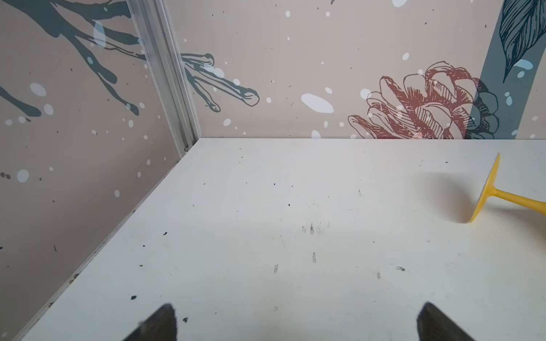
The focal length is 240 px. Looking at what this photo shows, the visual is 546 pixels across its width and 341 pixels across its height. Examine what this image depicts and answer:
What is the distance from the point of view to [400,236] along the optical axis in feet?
0.836

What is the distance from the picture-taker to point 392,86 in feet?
1.394

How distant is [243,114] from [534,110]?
20.99 inches

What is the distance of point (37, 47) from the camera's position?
294mm

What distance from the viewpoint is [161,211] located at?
33.5 centimetres

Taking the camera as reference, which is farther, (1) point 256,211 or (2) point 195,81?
(2) point 195,81

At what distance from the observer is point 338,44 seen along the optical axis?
412mm

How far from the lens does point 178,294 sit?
235 mm

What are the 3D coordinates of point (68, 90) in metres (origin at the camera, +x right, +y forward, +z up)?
(-0.249, 0.326, 0.092)

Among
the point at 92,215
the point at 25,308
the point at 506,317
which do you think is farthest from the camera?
the point at 92,215

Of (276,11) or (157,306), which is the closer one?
(157,306)

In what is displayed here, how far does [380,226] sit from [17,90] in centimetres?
40.7

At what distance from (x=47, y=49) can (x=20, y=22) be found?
2.9cm

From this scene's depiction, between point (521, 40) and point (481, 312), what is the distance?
0.413m

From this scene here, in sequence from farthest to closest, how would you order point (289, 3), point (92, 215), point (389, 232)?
point (289, 3), point (92, 215), point (389, 232)

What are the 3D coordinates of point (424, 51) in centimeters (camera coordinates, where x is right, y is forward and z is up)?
(25.6, 39.0, 18.7)

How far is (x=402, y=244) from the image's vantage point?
0.805 ft

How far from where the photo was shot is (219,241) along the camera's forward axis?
0.281m

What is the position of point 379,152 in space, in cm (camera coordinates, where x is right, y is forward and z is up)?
(17.9, 39.3, 2.8)

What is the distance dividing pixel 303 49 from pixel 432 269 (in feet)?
1.203

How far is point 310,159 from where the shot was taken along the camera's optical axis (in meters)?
0.399

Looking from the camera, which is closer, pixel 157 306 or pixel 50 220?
pixel 157 306

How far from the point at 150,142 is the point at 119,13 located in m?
0.186
